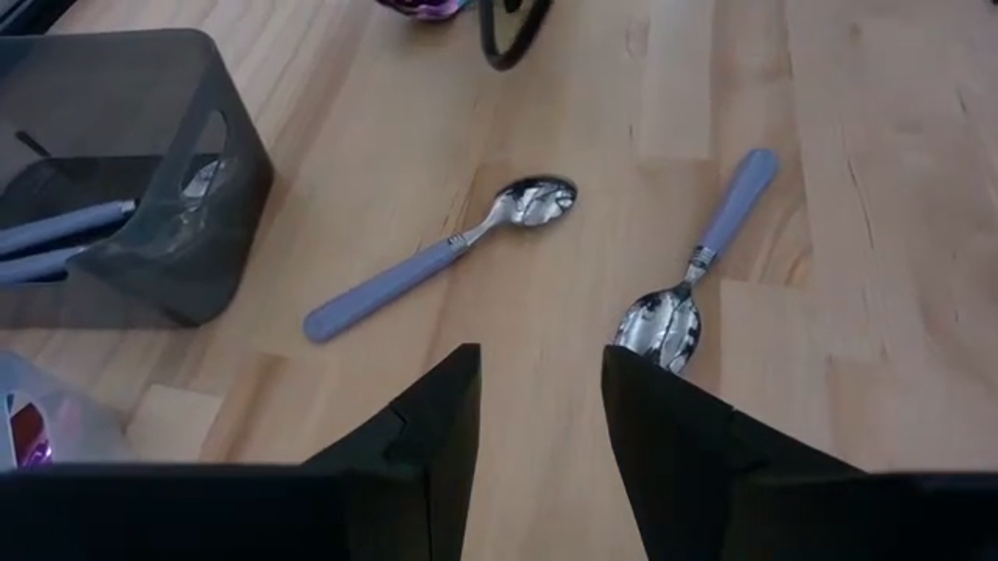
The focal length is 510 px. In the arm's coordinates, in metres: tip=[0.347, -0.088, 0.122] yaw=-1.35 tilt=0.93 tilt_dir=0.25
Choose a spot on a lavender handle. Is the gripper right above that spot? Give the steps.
Lavender handle: pixel (359, 303)
Going straight down, the gripper lands at: (539, 494)
Gap right in the picture ≈ -0.089 m
Gap up in the picture ≈ 0.092 m
Picture right, in the arm's axes = (cos(yaw), sin(yaw)) = (cos(-1.35), sin(-1.35)) = (0.219, -0.976)
Picture up, in the arm's axes = (-sin(yaw), cos(yaw)) = (0.976, 0.219)
Move = gap right * picture right + gap up * picture up = -0.089 * (0.219, -0.976) + 0.092 * (0.976, 0.219) = (0.070, 0.107) m
New position = tip + move = (0.347, -0.088) + (0.070, 0.107) = (0.417, 0.019) m
Distance to move = sqrt(0.070^2 + 0.107^2) = 0.128 m
Lined up (within 0.02 m)? 0.128 >= 0.02, so no
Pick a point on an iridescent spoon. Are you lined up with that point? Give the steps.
Iridescent spoon: pixel (535, 200)
Going straight down, the gripper lands at: (539, 494)
Gap right in the picture ≈ 0.003 m
Gap up in the picture ≈ 0.152 m
Picture right, in the arm's axes = (cos(yaw), sin(yaw)) = (cos(-1.35), sin(-1.35)) = (0.219, -0.976)
Picture up, in the arm's axes = (-sin(yaw), cos(yaw)) = (0.976, 0.219)
Move = gap right * picture right + gap up * picture up = 0.003 * (0.219, -0.976) + 0.152 * (0.976, 0.219) = (0.149, 0.030) m
New position = tip + move = (0.347, -0.088) + (0.149, 0.030) = (0.496, -0.058) m
Distance to move = sqrt(0.149^2 + 0.030^2) = 0.152 m
Lined up (within 0.02 m)? 0.152 >= 0.02, so no
